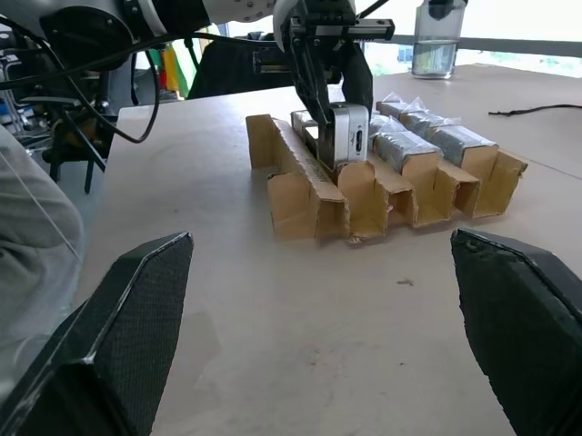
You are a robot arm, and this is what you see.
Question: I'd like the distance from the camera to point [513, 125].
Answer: 0.44 meters

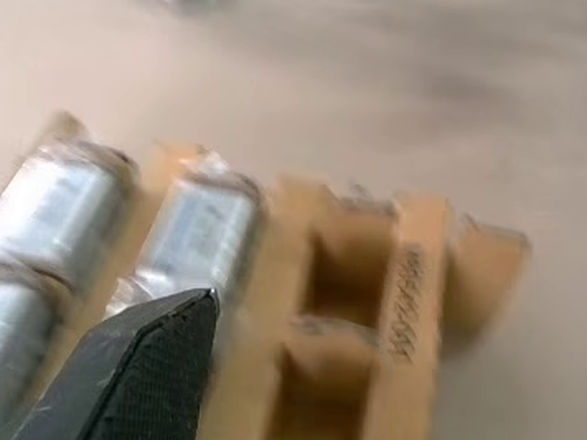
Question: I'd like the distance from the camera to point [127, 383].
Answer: 0.07 meters

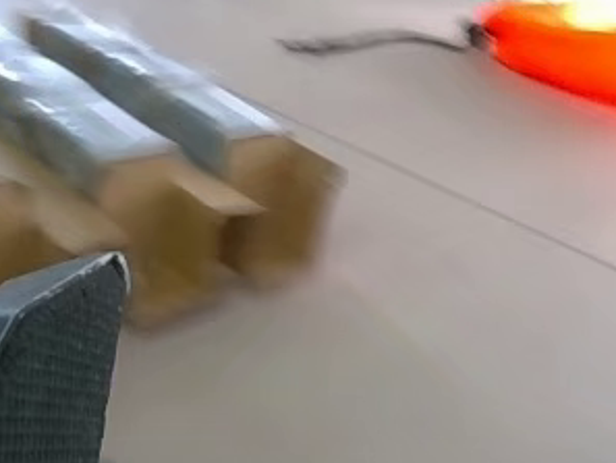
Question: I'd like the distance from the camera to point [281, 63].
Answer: 0.52 meters

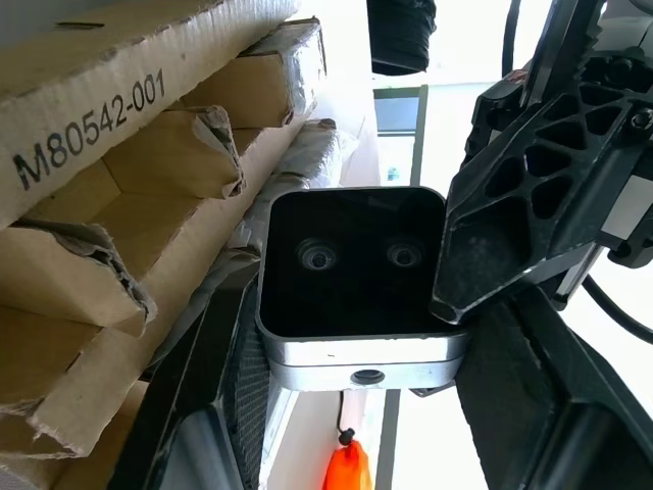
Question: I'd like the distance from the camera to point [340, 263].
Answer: 0.09 meters

